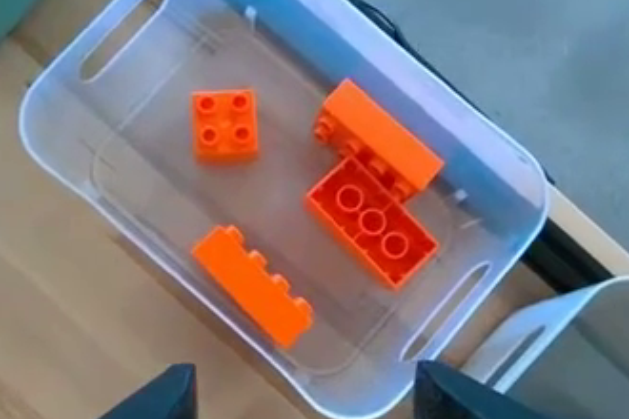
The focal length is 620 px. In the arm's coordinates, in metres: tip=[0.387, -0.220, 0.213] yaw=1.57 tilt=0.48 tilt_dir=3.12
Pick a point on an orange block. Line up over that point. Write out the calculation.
Orange block: pixel (283, 311)
Spot straight below the gripper: (268, 367)
Offset right in the image ≈ 0.005 m
Offset up in the image ≈ 0.027 m
Image right, in the arm's axes = (cos(yaw), sin(yaw)) = (cos(1.57), sin(1.57)) = (0.001, 1.000)
Image up, in the arm's axes = (-sin(yaw), cos(yaw)) = (-1.000, 0.001)
Move = offset right * image right + offset up * image up = 0.005 * (0.001, 1.000) + 0.027 * (-1.000, 0.001) = (-0.027, 0.005) m
Target = tip + move = (0.387, -0.220) + (-0.027, 0.005) = (0.360, -0.215) m
Distance to move = sqrt((-0.027)^2 + 0.005^2) = 0.027 m
Lined up before moving (within 0.02 m)? 0.027 >= 0.02, so no
